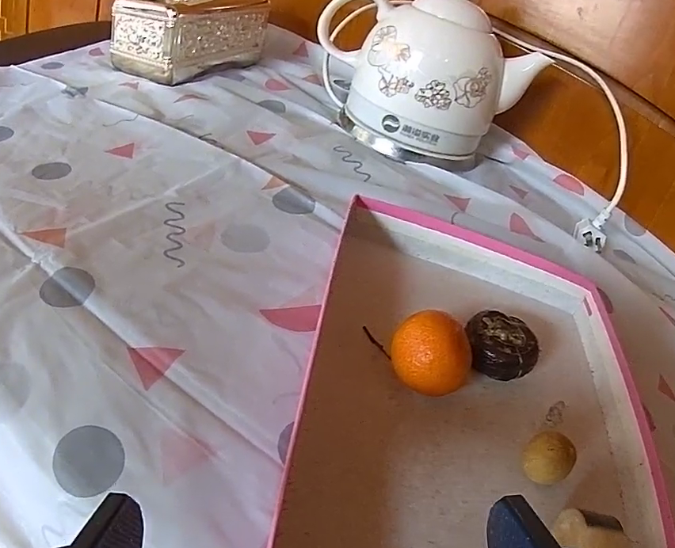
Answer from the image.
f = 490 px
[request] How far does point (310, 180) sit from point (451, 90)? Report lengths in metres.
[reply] 0.165m
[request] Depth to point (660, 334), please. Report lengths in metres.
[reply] 0.362m
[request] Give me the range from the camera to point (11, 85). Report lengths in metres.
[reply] 0.436m
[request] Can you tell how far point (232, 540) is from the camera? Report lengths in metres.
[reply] 0.154m
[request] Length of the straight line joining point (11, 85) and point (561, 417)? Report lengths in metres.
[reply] 0.609m
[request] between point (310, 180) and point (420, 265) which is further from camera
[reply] point (310, 180)
